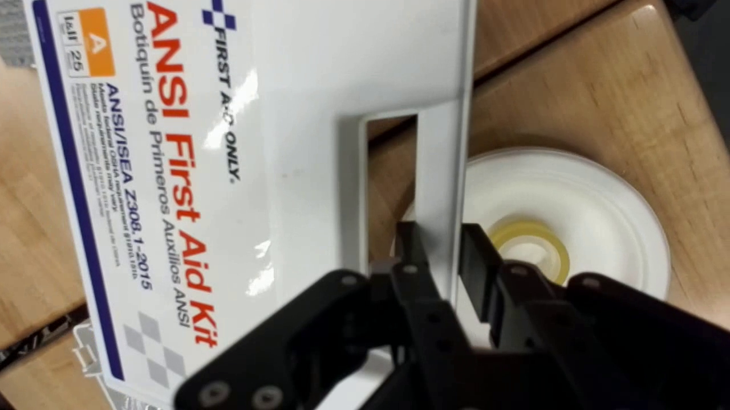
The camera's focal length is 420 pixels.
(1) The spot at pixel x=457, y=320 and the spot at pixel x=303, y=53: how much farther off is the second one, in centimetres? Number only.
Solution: 4.9
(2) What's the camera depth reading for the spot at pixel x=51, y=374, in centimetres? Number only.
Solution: 37.8
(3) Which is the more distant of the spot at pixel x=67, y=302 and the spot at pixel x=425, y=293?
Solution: spot at pixel x=67, y=302
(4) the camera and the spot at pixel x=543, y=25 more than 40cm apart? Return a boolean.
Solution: False
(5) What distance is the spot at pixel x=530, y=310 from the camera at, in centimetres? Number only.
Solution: 10.0
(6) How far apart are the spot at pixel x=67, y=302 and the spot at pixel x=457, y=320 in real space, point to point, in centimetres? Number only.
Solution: 37.3
